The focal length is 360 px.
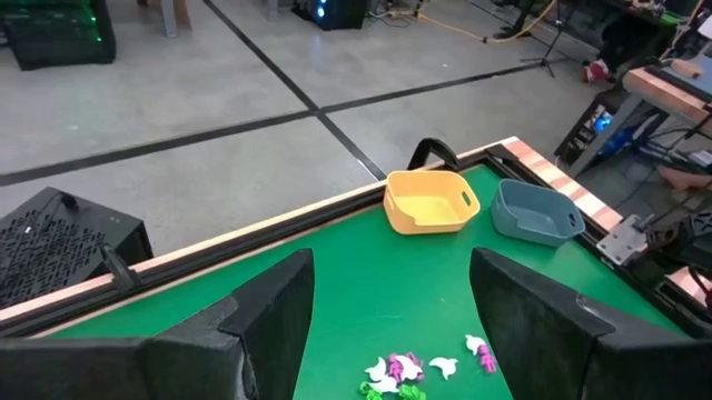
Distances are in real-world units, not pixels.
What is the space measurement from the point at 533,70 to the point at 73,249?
14.685ft

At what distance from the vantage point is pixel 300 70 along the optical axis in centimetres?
290.0

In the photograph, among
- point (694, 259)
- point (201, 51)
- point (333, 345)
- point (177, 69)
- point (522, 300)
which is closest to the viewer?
point (522, 300)

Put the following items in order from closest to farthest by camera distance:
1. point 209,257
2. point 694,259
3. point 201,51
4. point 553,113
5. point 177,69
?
point 209,257, point 694,259, point 177,69, point 201,51, point 553,113

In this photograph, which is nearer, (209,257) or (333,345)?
(333,345)

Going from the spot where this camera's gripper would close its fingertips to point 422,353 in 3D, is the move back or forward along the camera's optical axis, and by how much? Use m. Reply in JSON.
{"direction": "forward", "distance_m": 0.364}

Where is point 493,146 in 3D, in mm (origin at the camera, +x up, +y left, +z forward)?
(138, -321, 863)

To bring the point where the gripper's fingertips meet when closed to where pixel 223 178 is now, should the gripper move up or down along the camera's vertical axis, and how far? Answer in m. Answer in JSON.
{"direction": "up", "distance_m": 0.152}

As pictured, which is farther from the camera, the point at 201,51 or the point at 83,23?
the point at 201,51

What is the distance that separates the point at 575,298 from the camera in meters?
0.072

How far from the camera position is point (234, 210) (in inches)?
68.72

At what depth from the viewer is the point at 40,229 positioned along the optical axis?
0.780 metres

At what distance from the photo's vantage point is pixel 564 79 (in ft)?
13.338

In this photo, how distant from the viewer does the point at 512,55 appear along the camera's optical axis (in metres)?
4.262

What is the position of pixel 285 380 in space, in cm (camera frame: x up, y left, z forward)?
(-3.9, 1.6, 7.9)

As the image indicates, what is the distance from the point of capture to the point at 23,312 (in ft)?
1.284

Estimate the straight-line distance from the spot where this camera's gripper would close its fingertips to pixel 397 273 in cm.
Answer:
45.7

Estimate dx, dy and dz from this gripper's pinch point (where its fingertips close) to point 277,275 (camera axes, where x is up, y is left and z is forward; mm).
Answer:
(2, 29, -25)

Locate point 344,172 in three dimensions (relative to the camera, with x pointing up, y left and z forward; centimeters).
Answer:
(18.2, 8.9, 212.7)

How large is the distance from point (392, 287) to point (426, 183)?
0.712 ft

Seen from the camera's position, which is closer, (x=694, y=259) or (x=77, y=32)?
(x=694, y=259)

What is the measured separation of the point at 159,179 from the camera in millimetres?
1780

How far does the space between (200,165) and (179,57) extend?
123.0cm

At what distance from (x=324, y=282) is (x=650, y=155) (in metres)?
3.427

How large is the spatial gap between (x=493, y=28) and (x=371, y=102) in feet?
10.176

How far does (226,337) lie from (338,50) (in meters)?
3.554

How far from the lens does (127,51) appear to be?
253.1cm
